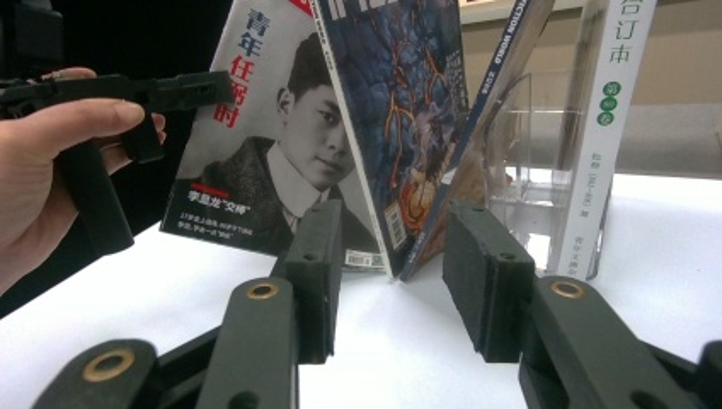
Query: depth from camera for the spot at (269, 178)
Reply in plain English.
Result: Relative to the camera, the spot at (269, 178) sits at a depth of 32.4 cm.
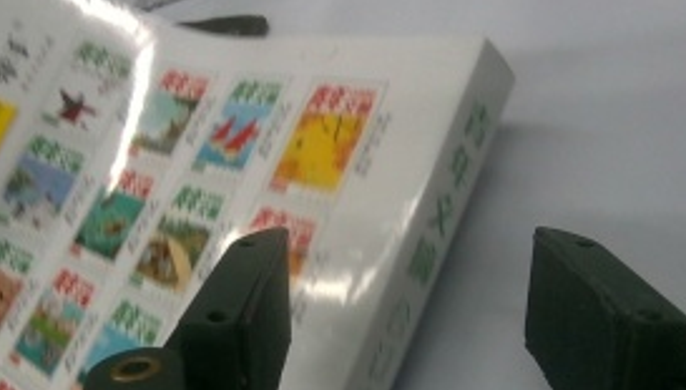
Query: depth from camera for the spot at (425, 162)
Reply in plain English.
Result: Relative to the camera, the spot at (425, 162) sits at a depth of 12.6 cm.
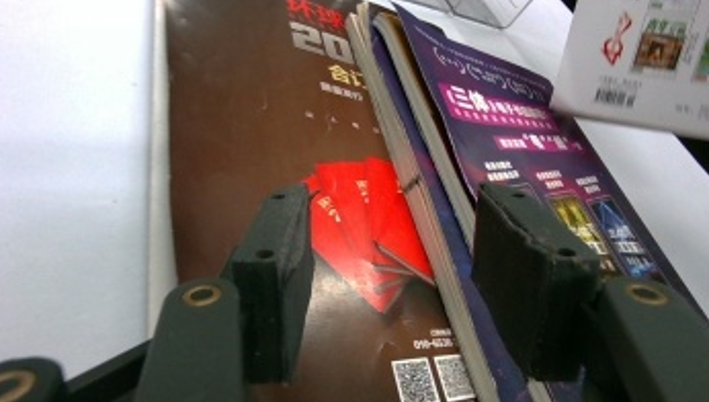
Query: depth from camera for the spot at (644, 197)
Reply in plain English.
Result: Relative to the camera, the spot at (644, 197) sits at a depth of 36.8 cm.
